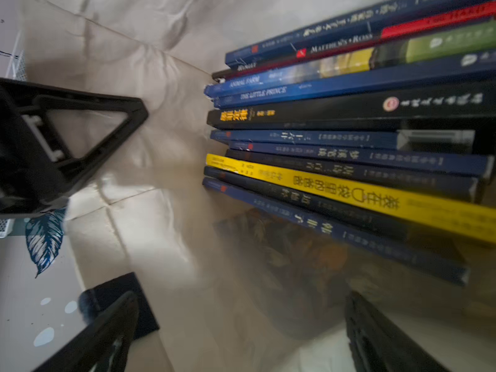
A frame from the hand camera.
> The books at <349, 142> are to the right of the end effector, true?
Yep
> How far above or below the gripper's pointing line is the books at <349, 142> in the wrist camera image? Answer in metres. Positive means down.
-0.052
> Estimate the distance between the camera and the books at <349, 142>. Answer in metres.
0.126
